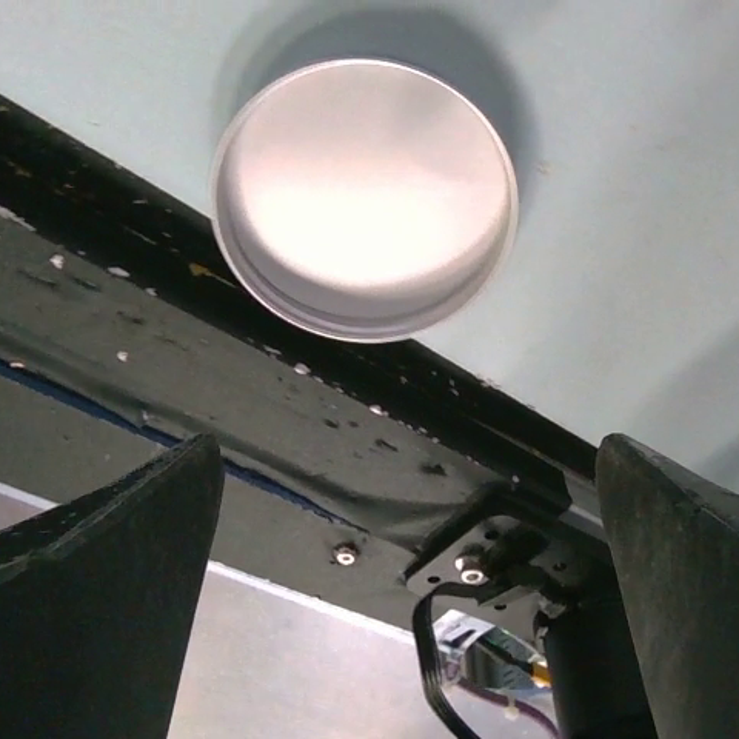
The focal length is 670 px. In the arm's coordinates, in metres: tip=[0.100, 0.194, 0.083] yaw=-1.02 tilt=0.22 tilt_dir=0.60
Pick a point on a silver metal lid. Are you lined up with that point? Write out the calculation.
Silver metal lid: pixel (362, 177)
Going straight down, the gripper lands at: (411, 275)
Gap right in the picture: about -0.014 m
Gap up in the picture: about 0.033 m
Picture right, in the arm's axes = (cos(yaw), sin(yaw)) = (cos(-1.02), sin(-1.02)) = (0.523, -0.852)
Picture up, in the arm's axes = (-sin(yaw), cos(yaw)) = (0.852, 0.523)
Move = gap right * picture right + gap up * picture up = -0.014 * (0.523, -0.852) + 0.033 * (0.852, 0.523) = (0.021, 0.029) m
New position = tip + move = (0.100, 0.194) + (0.021, 0.029) = (0.121, 0.223) m
Distance to move = sqrt(0.021^2 + 0.029^2) = 0.036 m
Lined up (within 0.02 m)? 0.036 >= 0.02, so no
